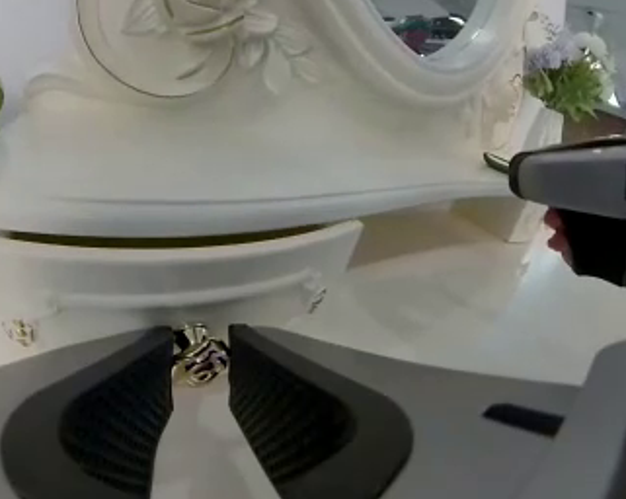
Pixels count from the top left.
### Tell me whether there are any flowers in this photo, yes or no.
Yes, there are flowers in the upper right.

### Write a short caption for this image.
Gripper at the knob of an ornate white vanity drawer

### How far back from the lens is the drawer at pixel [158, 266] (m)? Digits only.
0.089

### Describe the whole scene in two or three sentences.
A gripper with dark, ridged fingers reaches toward the ornate metallic knob of a slightly open drawer on a cream-white vanity. The vanity has carved floral decoration and a mirror with a curved frame. On the right are flowers in a white vase and part of another gray and black device with some fingertips showing beneath it.

